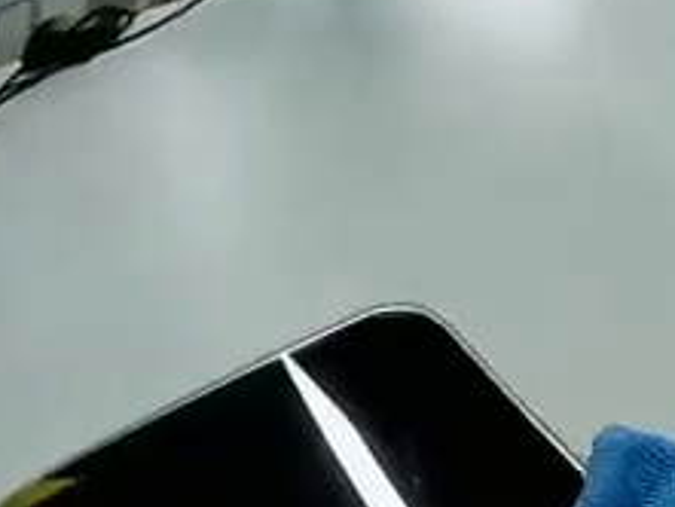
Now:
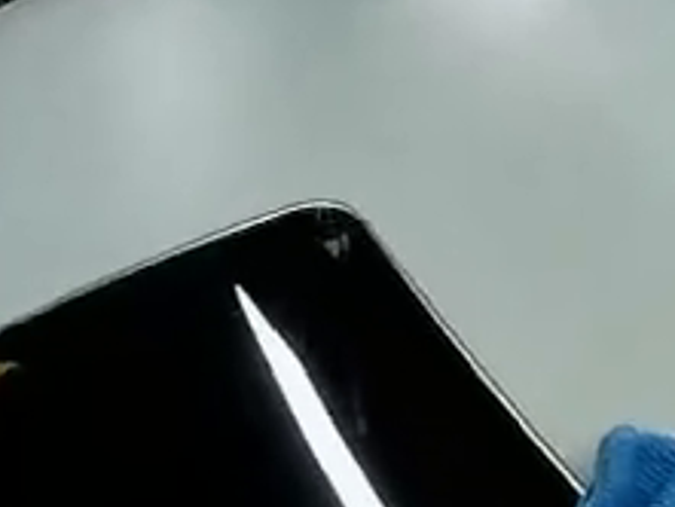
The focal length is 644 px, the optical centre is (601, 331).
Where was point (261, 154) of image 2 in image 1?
[298, 240]
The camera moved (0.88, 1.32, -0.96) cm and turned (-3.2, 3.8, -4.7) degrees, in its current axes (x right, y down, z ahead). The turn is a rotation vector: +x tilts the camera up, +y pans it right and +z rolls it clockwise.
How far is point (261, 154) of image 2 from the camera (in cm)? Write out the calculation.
Match in image 1: (298, 240)
Lens distortion: too large to triangulate
Depth ≈ 21.6 cm
